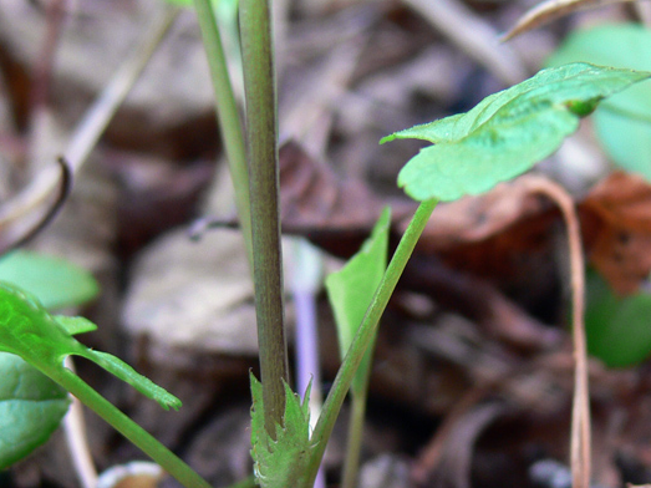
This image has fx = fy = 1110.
<question>Does the fallen leaf at pixel column 329, row 203 sit beyond the 57 mm mark from the camera? Format: JSON</question>
<answer>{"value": true}</answer>
<question>Is the plant stem at pixel column 208, row 41 more distant from the camera than 82 mm? Format: JSON</question>
<answer>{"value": true}</answer>
<question>Tell me the distance from the viewpoint to the point at column 402, row 86. (Unit: millimetres) Format: JSON</question>
<answer>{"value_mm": 186}</answer>
<question>Let me know whether the point at column 620, row 336 is farther from the camera than 90 mm. Format: JSON</question>
<answer>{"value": true}</answer>
<question>How far back from the lens is the point at column 611, row 37, in millimetres? Format: JSON</question>
<answer>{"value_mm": 148}</answer>
<question>Depth to the point at column 430, row 283, please. (Unit: millimetres) Format: JSON</question>
<answer>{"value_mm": 142}</answer>
